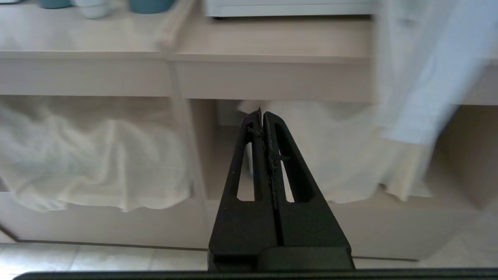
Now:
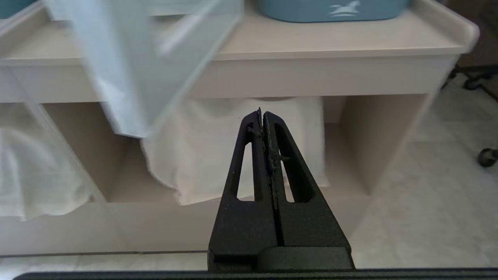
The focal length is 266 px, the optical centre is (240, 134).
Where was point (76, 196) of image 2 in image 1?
[176, 191]
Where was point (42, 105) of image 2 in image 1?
[188, 100]
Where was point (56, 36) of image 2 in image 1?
[214, 32]
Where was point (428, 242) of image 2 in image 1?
out of view
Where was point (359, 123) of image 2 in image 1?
[466, 133]
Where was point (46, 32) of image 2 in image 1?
[202, 28]
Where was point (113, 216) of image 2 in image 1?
[206, 213]
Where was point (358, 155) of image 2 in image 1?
[461, 167]
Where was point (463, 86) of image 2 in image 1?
out of view
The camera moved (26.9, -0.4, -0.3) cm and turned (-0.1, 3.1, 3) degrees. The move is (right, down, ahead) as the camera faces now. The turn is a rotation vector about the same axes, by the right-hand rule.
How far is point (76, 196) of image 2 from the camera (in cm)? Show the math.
In image 1: (176, 191)
Lens distortion: small
Without the rotation = (176, 191) rotated by (0.1, -3.1, -3) degrees = (164, 195)
Disparity in x = 164 - 76 = 88 px
Pixels from centre = 164 - 240 = -76 px
Depth = (focal length * move right - pixels from centre * move ahead) / disparity = (266 * 26.9 - (-76) * (-0.3)) / 88 = (7155.4 - 22.8) / 88 = 7132.6 / 88 = 81.1 cm
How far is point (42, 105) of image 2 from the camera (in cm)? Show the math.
In image 1: (188, 100)
Lens distortion: small
Without the rotation = (188, 100) rotated by (0.1, -3.1, -3) degrees = (171, 102)
Disparity in x = 171 - 42 = 129 px
Pixels from centre = 171 - 240 = -69 px
Depth = (focal length * move right - pixels from centre * move ahead) / disparity = (266 * 26.9 - (-69) * (-0.3)) / 129 = (7155.4 - 20.7) / 129 = 7134.7 / 129 = 55.3 cm
